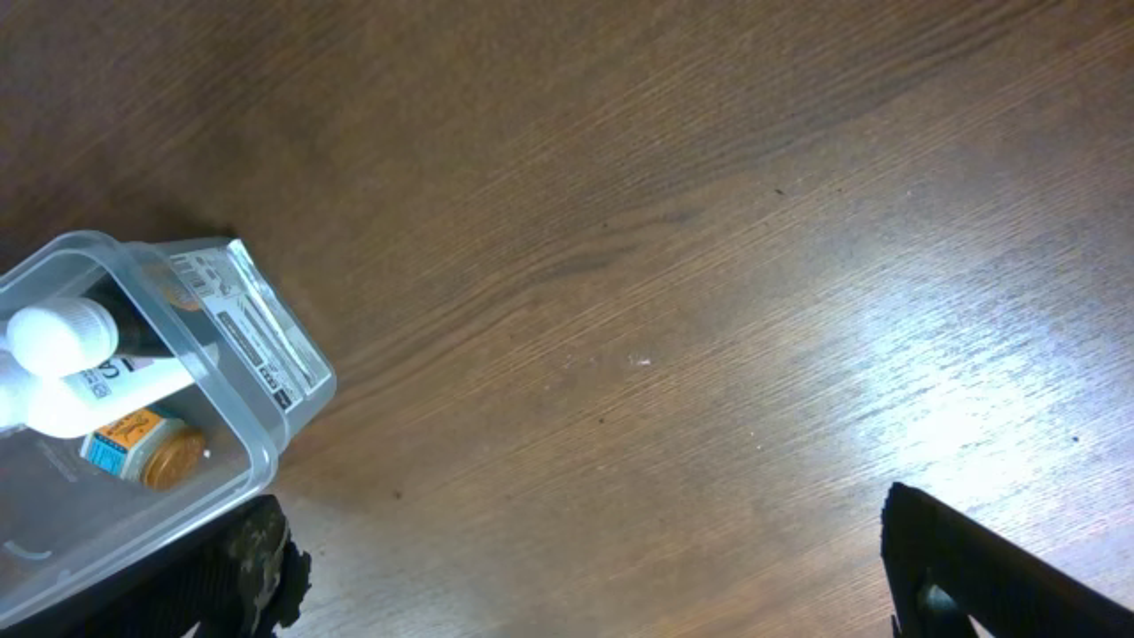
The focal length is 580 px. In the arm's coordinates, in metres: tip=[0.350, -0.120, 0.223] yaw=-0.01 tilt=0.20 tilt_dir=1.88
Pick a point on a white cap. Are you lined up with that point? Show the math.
White cap: pixel (61, 330)
Spot straight below the gripper: (590, 279)
Offset right in the picture: about -0.204 m
Offset up in the picture: about -0.003 m
Picture right, in the arm's axes = (cos(yaw), sin(yaw)) = (cos(-0.01), sin(-0.01)) = (1.000, -0.010)
Picture up, in the arm's axes = (-sin(yaw), cos(yaw)) = (0.010, 1.000)
Move = offset right * picture right + offset up * picture up = -0.204 * (1.000, -0.010) + (-0.003) * (0.010, 1.000) = (-0.204, -0.001) m
Goal = tip + move = (0.350, -0.120) + (-0.204, -0.001) = (0.146, -0.121) m
Distance to move = sqrt((-0.204)^2 + (-0.001)^2) = 0.204 m
Lined up (within 0.02 m)? 0.204 >= 0.02, so no
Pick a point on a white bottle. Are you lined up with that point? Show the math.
White bottle: pixel (64, 406)
Spot straight below the gripper: (590, 279)
Offset right in the picture: about -0.227 m
Offset up in the picture: about -0.042 m
Picture right, in the arm's axes = (cos(yaw), sin(yaw)) = (cos(-0.01), sin(-0.01)) = (1.000, -0.010)
Picture up, in the arm's axes = (-sin(yaw), cos(yaw)) = (0.010, 1.000)
Move = offset right * picture right + offset up * picture up = -0.227 * (1.000, -0.010) + (-0.042) * (0.010, 1.000) = (-0.227, -0.040) m
Goal = tip + move = (0.350, -0.120) + (-0.227, -0.040) = (0.123, -0.160) m
Distance to move = sqrt((-0.227)^2 + (-0.040)^2) = 0.230 m
Lined up (within 0.02 m)? 0.230 >= 0.02, so no
